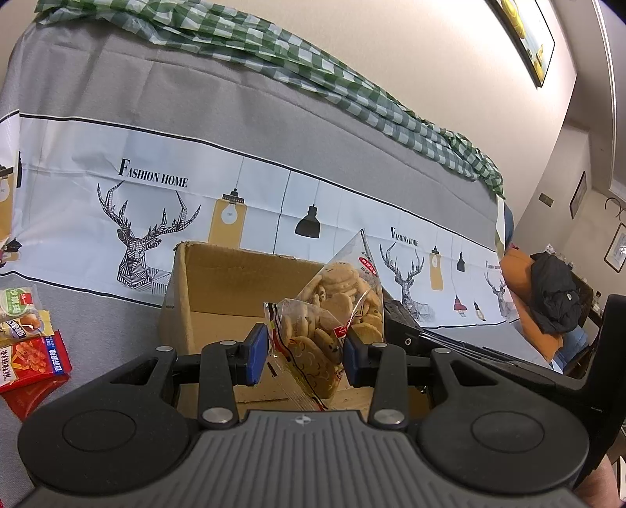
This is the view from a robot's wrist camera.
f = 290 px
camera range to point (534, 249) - 252.3 centimetres.
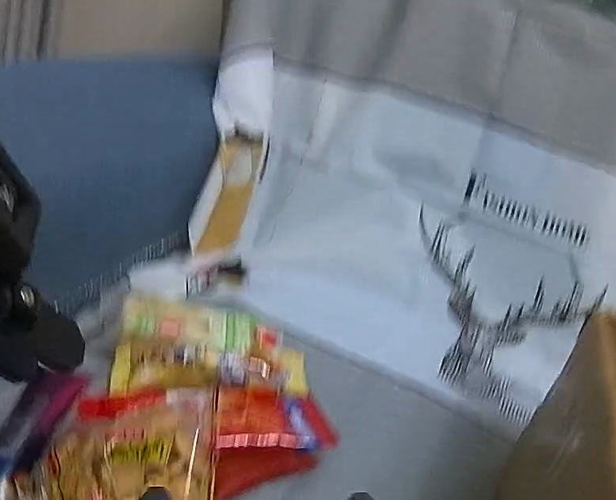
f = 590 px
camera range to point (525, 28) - 53.1 centimetres.
